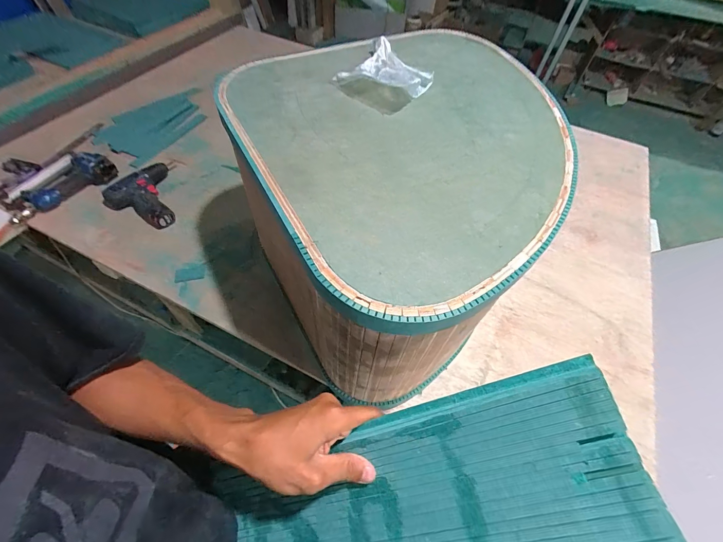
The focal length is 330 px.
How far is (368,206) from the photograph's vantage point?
1.320 ft

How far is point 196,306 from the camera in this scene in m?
0.71

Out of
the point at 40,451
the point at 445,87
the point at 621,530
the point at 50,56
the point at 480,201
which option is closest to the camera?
the point at 40,451

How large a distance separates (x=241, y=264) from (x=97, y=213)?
0.41 m

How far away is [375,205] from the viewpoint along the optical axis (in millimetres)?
406

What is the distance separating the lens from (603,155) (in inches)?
42.63

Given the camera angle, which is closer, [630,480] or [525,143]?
[630,480]

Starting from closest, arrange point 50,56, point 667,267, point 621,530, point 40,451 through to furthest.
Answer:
point 40,451
point 621,530
point 50,56
point 667,267

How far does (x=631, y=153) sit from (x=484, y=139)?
0.95 m

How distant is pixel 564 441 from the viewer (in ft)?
0.87

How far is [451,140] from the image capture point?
482mm

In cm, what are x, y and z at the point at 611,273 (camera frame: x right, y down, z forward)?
(62.2, 0.6, 82.4)

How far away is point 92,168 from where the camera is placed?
87.2 centimetres

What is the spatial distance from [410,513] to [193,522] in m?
0.20

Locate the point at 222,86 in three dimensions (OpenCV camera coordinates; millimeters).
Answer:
(-227, -302, 542)

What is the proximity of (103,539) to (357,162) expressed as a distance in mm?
436

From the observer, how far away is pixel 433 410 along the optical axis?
30.0 centimetres

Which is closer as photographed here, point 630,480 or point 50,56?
point 630,480

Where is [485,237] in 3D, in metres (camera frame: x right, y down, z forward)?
(0.142, -0.038, 0.380)

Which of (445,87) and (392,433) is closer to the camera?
(392,433)

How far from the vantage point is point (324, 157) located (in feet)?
1.47

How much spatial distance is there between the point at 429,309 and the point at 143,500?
291mm

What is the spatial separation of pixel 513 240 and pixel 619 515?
0.26 m
